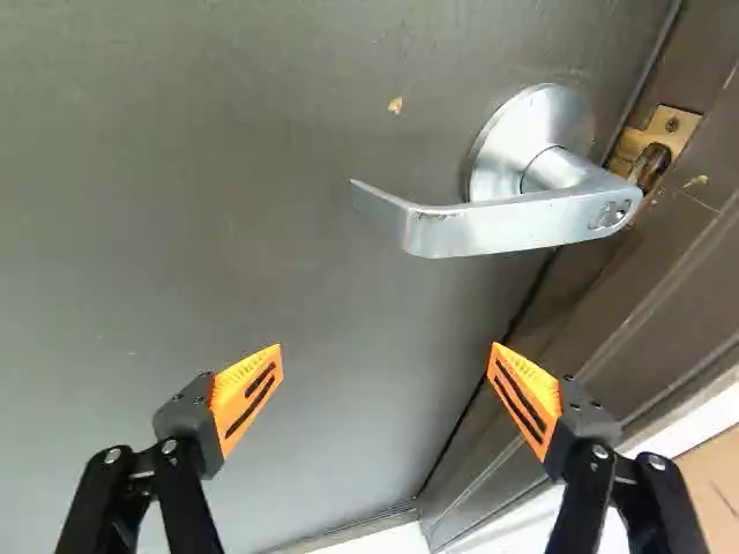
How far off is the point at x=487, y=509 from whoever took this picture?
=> 42.1 centimetres
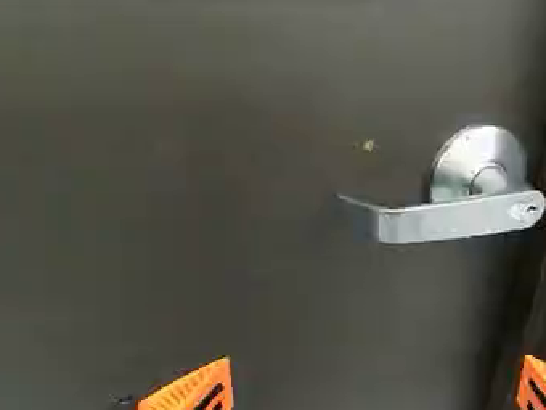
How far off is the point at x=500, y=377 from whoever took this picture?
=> 35.7 centimetres
